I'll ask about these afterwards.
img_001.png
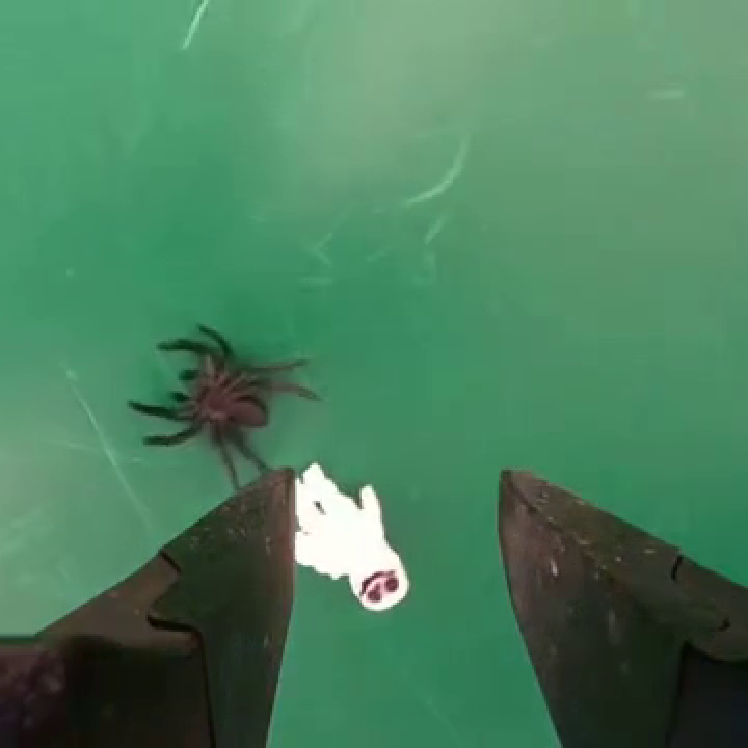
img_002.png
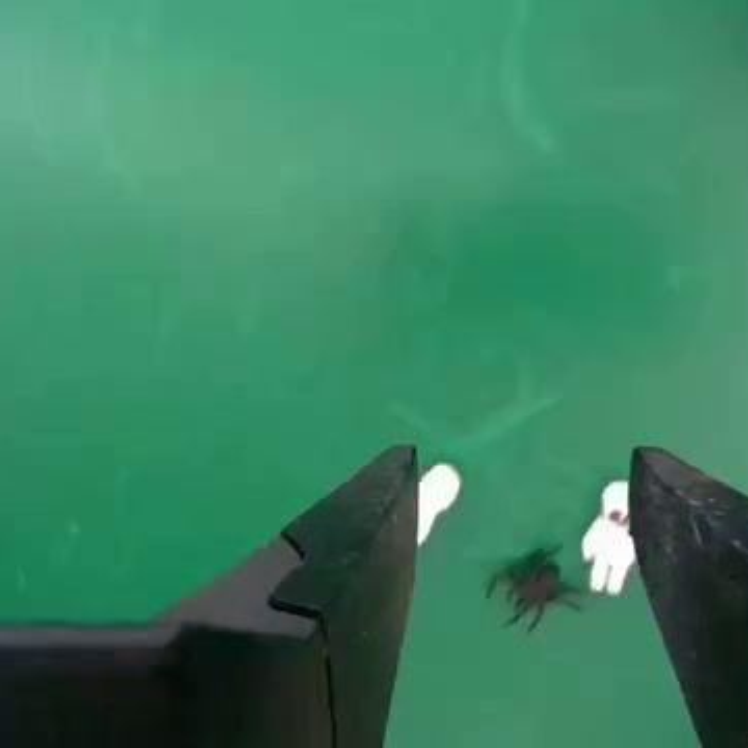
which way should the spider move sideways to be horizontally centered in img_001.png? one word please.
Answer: right
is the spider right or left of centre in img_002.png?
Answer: right
